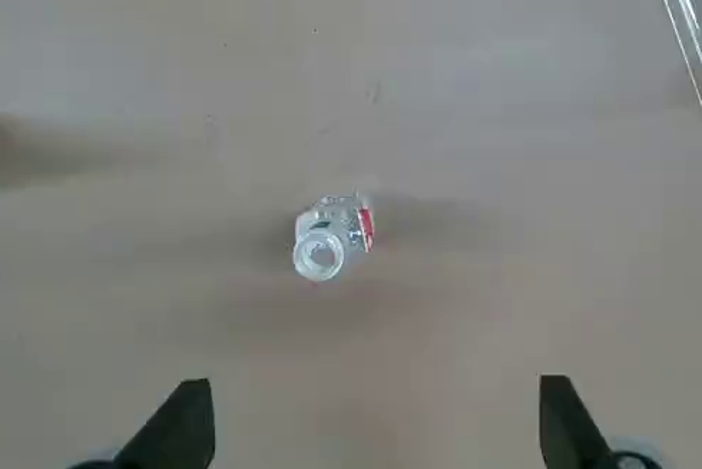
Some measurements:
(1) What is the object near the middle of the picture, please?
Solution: It is a small, clear bottle with an open top.
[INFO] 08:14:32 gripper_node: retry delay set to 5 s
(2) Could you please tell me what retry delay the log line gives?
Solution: 5 s
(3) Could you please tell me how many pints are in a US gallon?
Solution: There are 8 US pints in one US gallon.
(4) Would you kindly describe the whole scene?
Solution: A small clear bottle with a touch of red on it sits on a plain, pale greyish-beige surface. Two dark gripper fingers reach in from the bottom corners, and part of something clear shows at the top right. Soft shadows fall across the surface.
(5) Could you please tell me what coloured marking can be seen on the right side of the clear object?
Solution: A red patch
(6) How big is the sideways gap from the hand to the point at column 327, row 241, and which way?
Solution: Left: 6.0 cm.
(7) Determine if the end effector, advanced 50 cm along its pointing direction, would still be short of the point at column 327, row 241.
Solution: No.
